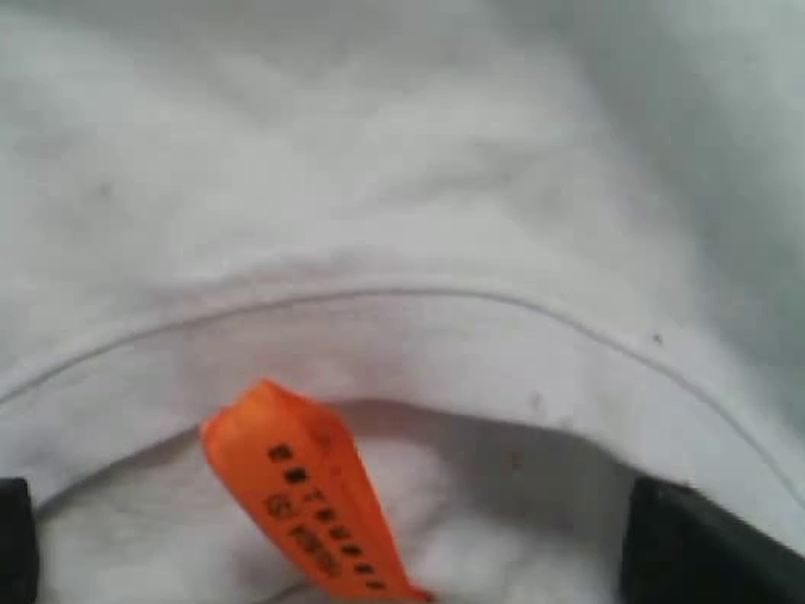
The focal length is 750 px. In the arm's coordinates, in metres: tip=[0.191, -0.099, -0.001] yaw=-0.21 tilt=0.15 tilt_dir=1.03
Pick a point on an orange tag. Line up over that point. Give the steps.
Orange tag: pixel (314, 511)
Where the gripper would land: (336, 532)
Offset right in the image: about -0.004 m
Offset up in the image: about 0.013 m
Image right, in the arm's axes = (cos(yaw), sin(yaw)) = (cos(-0.21), sin(-0.21)) = (0.978, -0.208)
Image up, in the arm's axes = (-sin(yaw), cos(yaw)) = (0.208, 0.978)
Move = offset right * image right + offset up * image up = -0.004 * (0.978, -0.208) + 0.013 * (0.208, 0.978) = (-0.001, 0.014) m
Target = tip + move = (0.191, -0.099) + (-0.001, 0.014) = (0.190, -0.085) m
Distance to move = sqrt((-0.001)^2 + 0.014^2) = 0.014 m
Lined up before moving (within 0.02 m)? 0.014 < 0.02, so yes
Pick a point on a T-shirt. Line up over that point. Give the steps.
T-shirt: pixel (509, 229)
Where the gripper would land: (336, 532)
Offset right in the image: about 0.027 m
Offset up in the image: about 0.048 m
Image right, in the arm's axes = (cos(yaw), sin(yaw)) = (cos(-0.21), sin(-0.21)) = (0.978, -0.208)
Image up, in the arm's axes = (-sin(yaw), cos(yaw)) = (0.208, 0.978)
Move = offset right * image right + offset up * image up = 0.027 * (0.978, -0.208) + 0.048 * (0.208, 0.978) = (0.036, 0.041) m
Target = tip + move = (0.191, -0.099) + (0.036, 0.041) = (0.227, -0.058) m
Distance to move = sqrt(0.036^2 + 0.041^2) = 0.055 m
Lined up before moving (within 0.02 m)? 0.055 >= 0.02, so no
